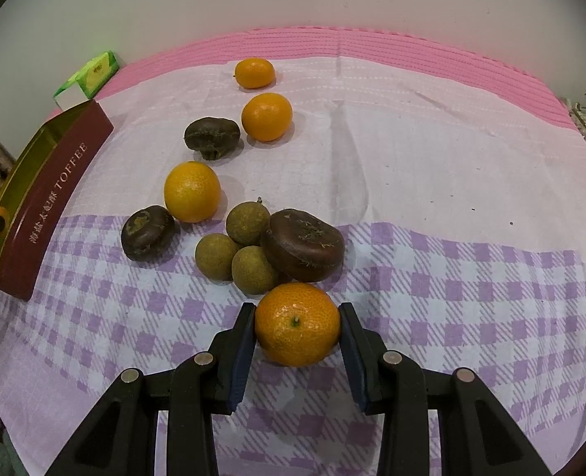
Query: Find the distance between the point at 201,249 and the camera.
(a) 5.0 inches
(b) 3.0 inches
Result: a
Query: Is the point at 295,143 located more distant from the camera compared to the point at 282,326?
(a) Yes
(b) No
Result: a
Query: is the point at 440,189 more distant from the lens than the pink mat located at 380,45
(a) No
(b) Yes
Result: a
Query: Is the point at 446,112 or the point at 492,275 the nearer one?
(a) the point at 446,112
(b) the point at 492,275
Result: b
